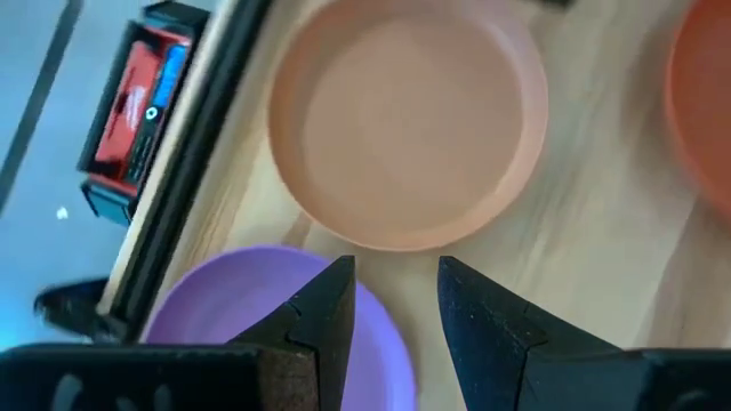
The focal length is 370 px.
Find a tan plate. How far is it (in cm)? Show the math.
Location: (409, 107)
Endpoints: (270, 125), (545, 125)
Size in pixels = 545 - 270 = 275 px
True size ≈ 18.8 cm
Distance from the camera = focal length × true size / size in pixels = 370 × 18.8 / 275 = 25.3 cm
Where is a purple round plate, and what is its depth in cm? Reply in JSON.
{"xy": [226, 295], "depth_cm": 26.5}
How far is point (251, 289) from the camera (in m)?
0.266
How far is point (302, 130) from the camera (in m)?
0.274
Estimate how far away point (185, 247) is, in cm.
28.8
